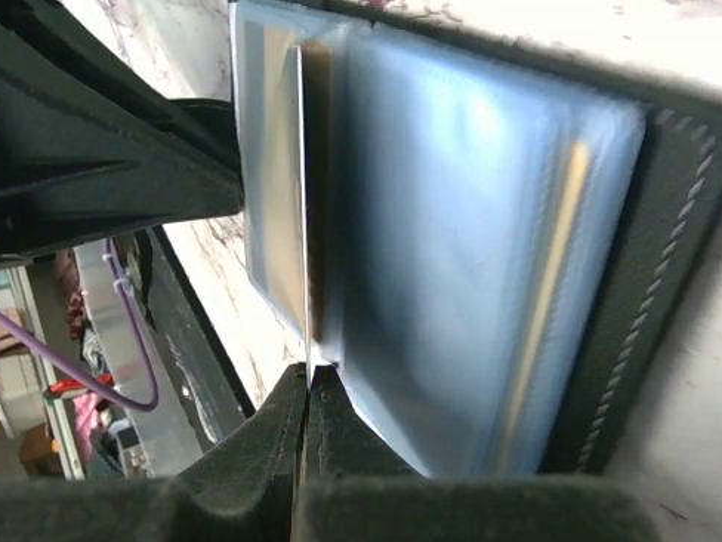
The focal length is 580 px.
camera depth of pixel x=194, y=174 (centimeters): 18.3
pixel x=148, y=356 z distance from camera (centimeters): 51.4
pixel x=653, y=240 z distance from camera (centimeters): 8.0
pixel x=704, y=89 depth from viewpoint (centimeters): 7.7
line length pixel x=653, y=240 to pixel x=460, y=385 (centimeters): 4.9
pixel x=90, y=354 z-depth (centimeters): 236.0
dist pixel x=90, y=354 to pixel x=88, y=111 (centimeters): 246.9
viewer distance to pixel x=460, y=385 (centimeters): 11.6
